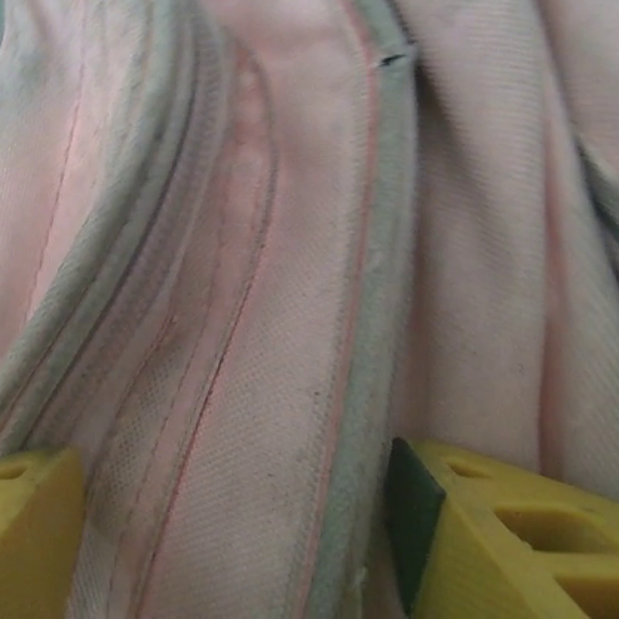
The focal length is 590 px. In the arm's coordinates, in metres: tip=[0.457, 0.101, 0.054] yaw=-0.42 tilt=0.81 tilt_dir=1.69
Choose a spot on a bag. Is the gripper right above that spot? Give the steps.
Bag: pixel (253, 354)
Going straight down, the gripper lands at: (236, 470)
Error right in the image ≈ 0.005 m
Error up in the image ≈ 0.019 m
Image right, in the arm's axes = (cos(yaw), sin(yaw)) = (cos(-0.42), sin(-0.42)) = (0.913, -0.408)
Image up, in the arm's axes = (-sin(yaw), cos(yaw)) = (0.408, 0.913)
Move = error right × image right + error up × image up = 0.005 × (0.913, -0.408) + 0.019 × (0.408, 0.913) = (0.012, 0.015) m
New position = tip + move = (0.457, 0.101) + (0.012, 0.015) = (0.469, 0.116) m
Distance to move = √(0.012² + 0.015²) = 0.019 m
Lined up (within 0.02 m)? 0.019 < 0.02, so yes
